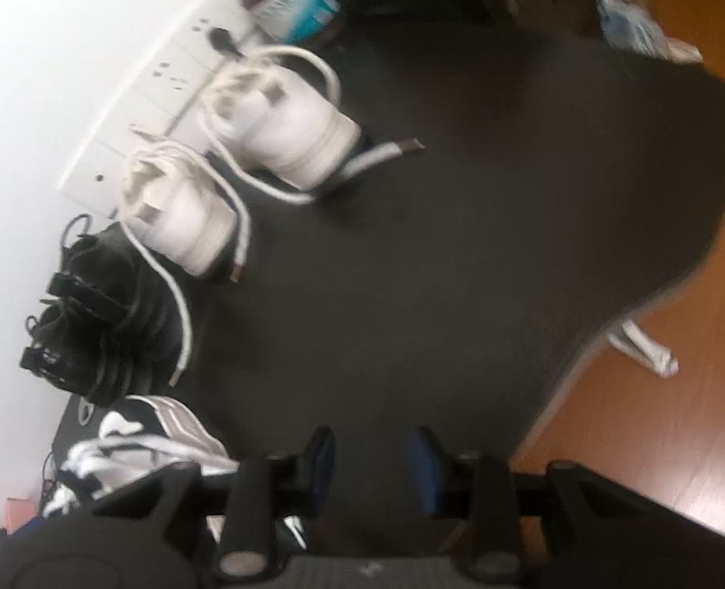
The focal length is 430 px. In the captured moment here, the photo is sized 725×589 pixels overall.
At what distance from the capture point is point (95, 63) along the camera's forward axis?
1.417 ft

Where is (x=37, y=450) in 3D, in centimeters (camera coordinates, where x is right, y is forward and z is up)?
(-56.0, 54.7, -25.1)

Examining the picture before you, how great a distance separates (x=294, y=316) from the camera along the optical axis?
1.065 ft

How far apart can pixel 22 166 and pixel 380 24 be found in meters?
0.497

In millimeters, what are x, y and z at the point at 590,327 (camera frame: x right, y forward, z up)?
(116, 198, -15)

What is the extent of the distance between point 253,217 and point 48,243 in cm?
34.1

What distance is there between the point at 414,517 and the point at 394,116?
1.027 ft

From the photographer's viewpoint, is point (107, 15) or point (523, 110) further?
point (107, 15)

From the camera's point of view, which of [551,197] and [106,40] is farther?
[106,40]

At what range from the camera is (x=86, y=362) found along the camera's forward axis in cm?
37.2

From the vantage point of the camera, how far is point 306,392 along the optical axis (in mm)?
286

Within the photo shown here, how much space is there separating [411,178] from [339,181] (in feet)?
0.241

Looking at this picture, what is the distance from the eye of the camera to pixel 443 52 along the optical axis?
362 millimetres

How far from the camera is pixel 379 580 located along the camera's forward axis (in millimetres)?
48

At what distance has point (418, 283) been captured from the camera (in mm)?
271

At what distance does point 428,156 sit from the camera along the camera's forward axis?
0.313 meters

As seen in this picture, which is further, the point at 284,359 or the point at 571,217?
the point at 284,359

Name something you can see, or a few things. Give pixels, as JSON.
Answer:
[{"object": "sneakers", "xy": [144, 444]}]
